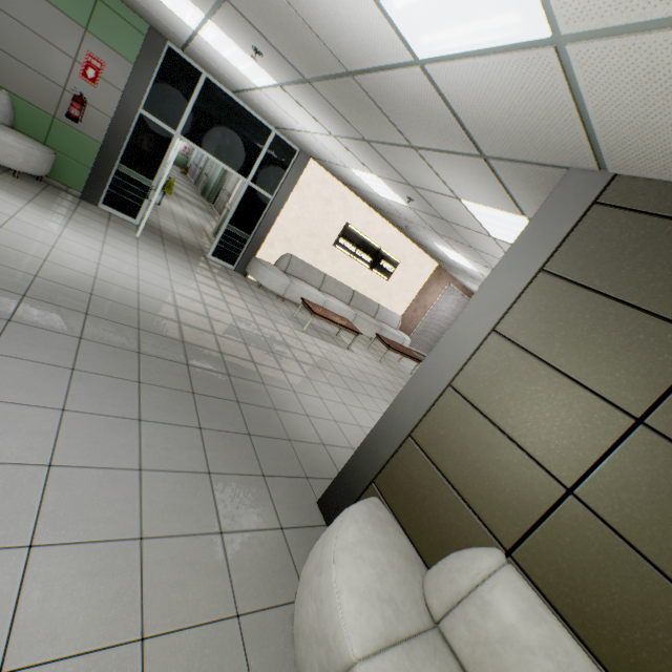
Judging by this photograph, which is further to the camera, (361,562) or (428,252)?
(428,252)

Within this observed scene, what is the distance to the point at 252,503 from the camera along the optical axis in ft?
8.63

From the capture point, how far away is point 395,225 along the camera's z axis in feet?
31.2

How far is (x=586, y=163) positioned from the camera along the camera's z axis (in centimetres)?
216

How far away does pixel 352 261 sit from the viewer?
1004cm

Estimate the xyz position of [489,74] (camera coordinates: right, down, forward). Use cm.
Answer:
(90, -153, 196)

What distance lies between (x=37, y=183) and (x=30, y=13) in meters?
2.46

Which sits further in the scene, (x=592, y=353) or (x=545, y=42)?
(x=592, y=353)

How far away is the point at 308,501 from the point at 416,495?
3.51 ft

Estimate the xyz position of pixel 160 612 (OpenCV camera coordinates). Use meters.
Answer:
(-0.90, 1.41, 1.71)

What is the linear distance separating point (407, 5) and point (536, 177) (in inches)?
61.5

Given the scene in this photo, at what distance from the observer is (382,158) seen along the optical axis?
4.63 meters

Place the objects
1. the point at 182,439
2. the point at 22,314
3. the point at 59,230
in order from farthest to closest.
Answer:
the point at 59,230 → the point at 22,314 → the point at 182,439

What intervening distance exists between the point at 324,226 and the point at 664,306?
26.6 ft

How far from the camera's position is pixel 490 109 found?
2252 mm

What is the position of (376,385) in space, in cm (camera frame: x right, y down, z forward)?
(86, 106, 711)

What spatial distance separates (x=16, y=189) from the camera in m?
5.17

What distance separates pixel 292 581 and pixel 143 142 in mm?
7750

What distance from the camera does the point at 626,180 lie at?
80.8 inches

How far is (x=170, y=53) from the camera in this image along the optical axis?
610 cm

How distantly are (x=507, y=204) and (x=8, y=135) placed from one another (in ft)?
23.8

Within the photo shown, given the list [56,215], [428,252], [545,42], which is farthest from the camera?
[428,252]

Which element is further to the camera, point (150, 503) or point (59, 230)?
point (59, 230)
